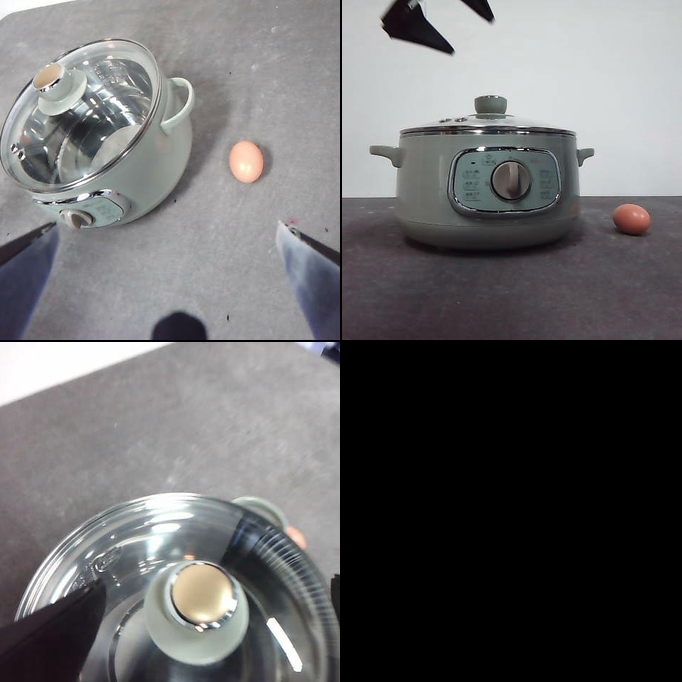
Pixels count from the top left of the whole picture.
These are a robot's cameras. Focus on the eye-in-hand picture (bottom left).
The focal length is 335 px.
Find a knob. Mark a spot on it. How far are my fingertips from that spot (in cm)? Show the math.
Where the fingertips would meet: pixel (219, 587), depth ≈ 13.3 cm
Knob: pixel (202, 597), depth ≈ 20.9 cm
Ahead = object depth − fingertip depth = 20.9 − 13.3 = 7.6 cm
Right of the fingertips ≈ -1.0 cm
Down from the fingertips ≈ 2.2 cm
Distance = √(ahead² + right² + down²) = √(7.6² + (-1.0)² + 2.2²) = 8.0 cm
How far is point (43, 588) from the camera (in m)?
0.251
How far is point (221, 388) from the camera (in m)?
0.665
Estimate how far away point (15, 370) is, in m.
0.527
